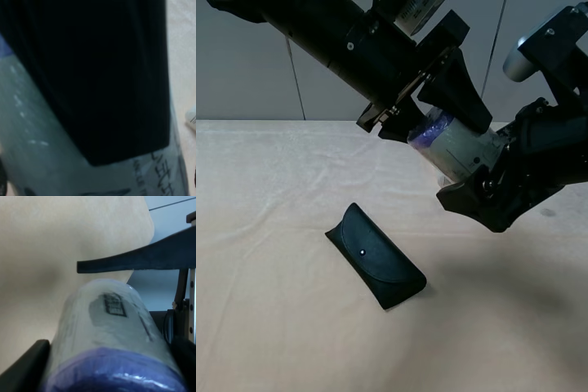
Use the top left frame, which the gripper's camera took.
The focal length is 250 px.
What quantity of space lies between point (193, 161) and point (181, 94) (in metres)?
0.100

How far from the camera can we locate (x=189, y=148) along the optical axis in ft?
1.144

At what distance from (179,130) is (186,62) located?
118 millimetres

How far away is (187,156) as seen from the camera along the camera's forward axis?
0.343 metres

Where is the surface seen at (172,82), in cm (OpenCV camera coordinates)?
(11.6, -2.4, 38.9)

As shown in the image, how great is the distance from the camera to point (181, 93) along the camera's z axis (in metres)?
0.381

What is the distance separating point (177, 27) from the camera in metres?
0.436

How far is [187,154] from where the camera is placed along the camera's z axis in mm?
344

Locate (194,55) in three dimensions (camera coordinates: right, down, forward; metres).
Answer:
(0.158, -0.070, 0.415)

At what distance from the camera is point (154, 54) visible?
1.308ft

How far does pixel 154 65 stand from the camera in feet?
1.283

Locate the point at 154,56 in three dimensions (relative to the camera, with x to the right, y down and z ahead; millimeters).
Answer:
(90, -67, 398)

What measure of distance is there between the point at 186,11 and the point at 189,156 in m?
0.263

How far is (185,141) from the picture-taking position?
35.3 cm

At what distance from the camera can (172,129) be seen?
0.350m

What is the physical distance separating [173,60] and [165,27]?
0.065 metres
